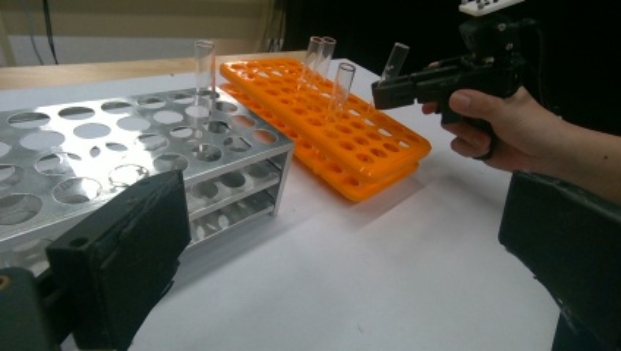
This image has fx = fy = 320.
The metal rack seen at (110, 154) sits 0.17 meters from the camera.
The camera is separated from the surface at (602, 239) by 0.06 meters.
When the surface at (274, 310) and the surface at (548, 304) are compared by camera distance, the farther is the surface at (548, 304).
